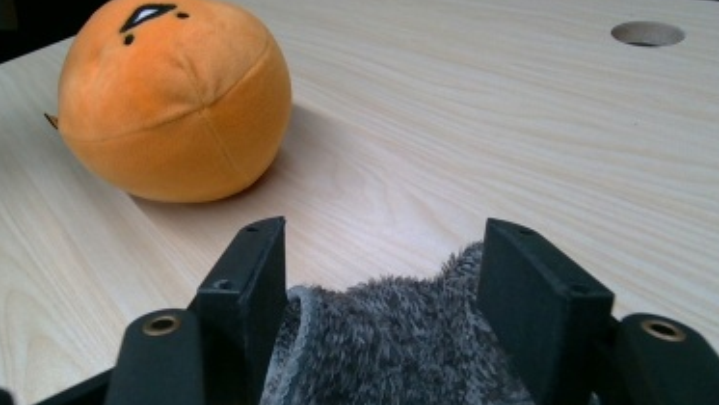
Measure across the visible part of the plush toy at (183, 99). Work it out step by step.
Real size ≈ 11.5 cm
Opposite edges: (62, 69), (286, 125)
Size in pixels = √((286 − 62)² + (125 − 69)²) = 231 px
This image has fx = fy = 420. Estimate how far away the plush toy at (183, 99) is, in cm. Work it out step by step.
Distance = focal length × real size ÷ size in pixels = 420 × 11.5 ÷ 231 = 20.9 cm
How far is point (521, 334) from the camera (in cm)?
8.4
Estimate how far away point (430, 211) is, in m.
0.226
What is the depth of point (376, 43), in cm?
38.8
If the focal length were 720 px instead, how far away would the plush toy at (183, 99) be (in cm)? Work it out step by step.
Distance = focal length × real size ÷ size in pixels = 720 × 11.5 ÷ 231 = 35.8 cm
